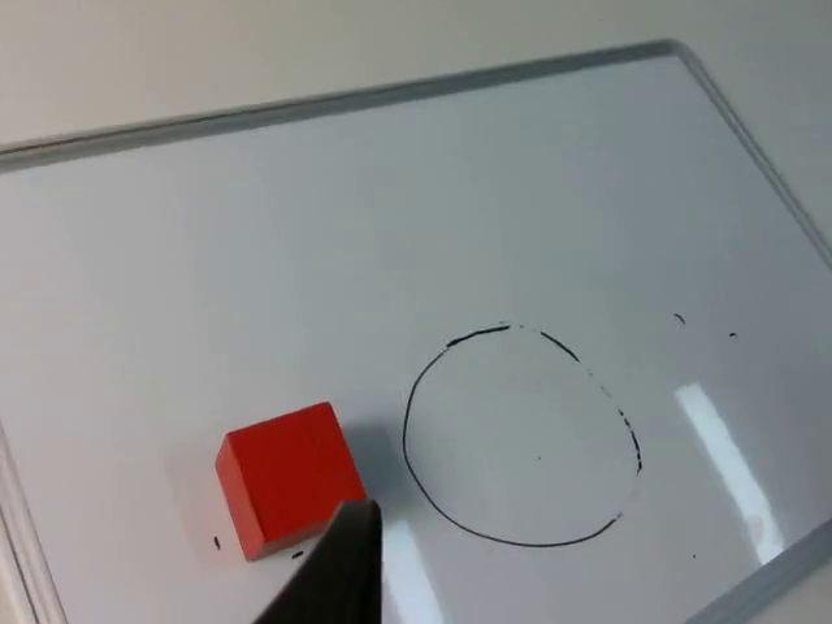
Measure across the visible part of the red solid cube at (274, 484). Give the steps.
True size ≈ 6.3 cm
Edges: (226, 501), (352, 457)
Size in pixels = √((352 − 226)² + (501 − 457)²) = 133 px
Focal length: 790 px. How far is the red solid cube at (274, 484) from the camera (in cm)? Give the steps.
Distance = focal length × true size / size in pixels = 790 × 6.3 / 133 = 37.4 cm
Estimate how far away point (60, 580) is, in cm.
34.2
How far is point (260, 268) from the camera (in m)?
0.44
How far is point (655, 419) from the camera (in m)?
0.48
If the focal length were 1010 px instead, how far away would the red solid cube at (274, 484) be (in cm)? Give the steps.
Distance = focal length × true size / size in pixels = 1010 × 6.3 / 133 = 47.8 cm
